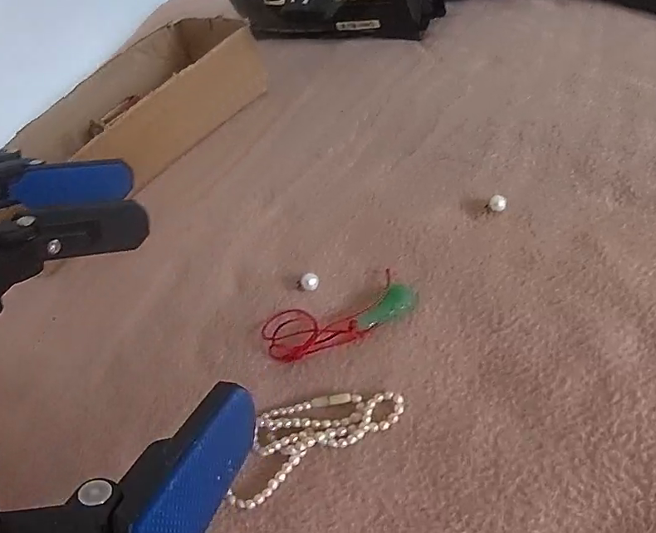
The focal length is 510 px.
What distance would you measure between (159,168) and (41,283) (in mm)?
132

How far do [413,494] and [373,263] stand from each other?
119 millimetres

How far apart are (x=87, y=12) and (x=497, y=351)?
75.1 cm

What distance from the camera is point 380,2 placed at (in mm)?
411

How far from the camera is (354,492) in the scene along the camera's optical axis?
18.5 cm

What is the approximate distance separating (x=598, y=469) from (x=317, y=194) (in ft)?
0.714

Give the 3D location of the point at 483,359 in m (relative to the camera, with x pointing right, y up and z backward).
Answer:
(0.064, -0.040, -0.204)

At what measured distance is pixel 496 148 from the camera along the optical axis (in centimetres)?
28.6

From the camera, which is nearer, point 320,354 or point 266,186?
point 320,354

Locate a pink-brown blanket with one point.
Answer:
(622, 242)

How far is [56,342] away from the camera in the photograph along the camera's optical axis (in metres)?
0.306

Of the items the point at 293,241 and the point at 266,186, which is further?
the point at 266,186

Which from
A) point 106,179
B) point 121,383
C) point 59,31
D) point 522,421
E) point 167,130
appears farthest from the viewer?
point 59,31

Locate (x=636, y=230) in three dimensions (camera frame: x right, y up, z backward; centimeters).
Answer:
(14.8, 1.7, -21.5)

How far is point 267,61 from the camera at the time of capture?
478 mm

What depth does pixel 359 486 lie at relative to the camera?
0.186 meters

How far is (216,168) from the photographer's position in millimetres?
368

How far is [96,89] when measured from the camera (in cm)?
47.2
